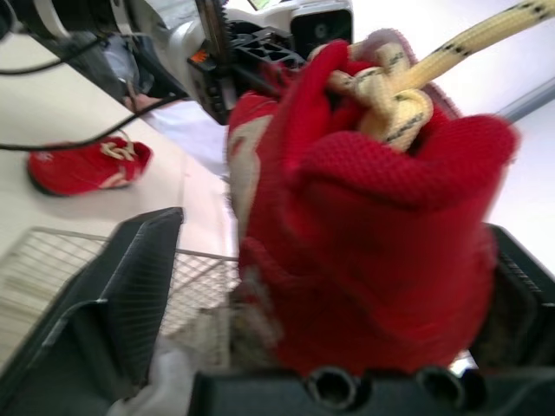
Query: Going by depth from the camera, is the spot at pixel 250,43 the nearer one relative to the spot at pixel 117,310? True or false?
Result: false
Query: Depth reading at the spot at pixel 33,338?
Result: Somewhere near 54 mm.
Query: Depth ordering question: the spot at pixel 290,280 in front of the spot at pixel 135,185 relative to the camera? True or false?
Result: true
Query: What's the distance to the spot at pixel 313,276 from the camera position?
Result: Its depth is about 64 mm.
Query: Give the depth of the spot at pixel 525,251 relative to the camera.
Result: The depth is 72 mm.
